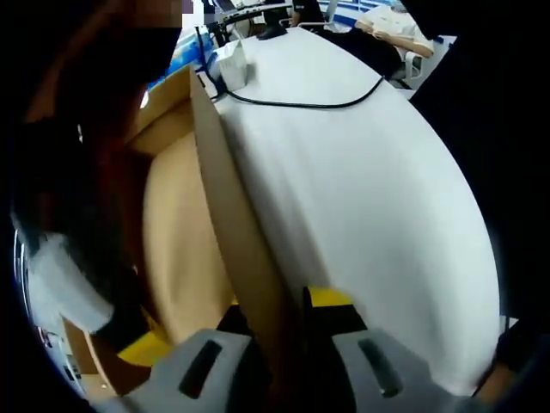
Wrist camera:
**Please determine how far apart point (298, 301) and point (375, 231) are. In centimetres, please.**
8.1 cm

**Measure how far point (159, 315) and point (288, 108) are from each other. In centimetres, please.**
27.4 cm

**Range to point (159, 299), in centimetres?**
13.4 cm

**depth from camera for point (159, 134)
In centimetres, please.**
18.9 cm

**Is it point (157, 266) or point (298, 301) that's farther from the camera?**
point (157, 266)

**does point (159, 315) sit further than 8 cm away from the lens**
yes

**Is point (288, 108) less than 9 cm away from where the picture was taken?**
no

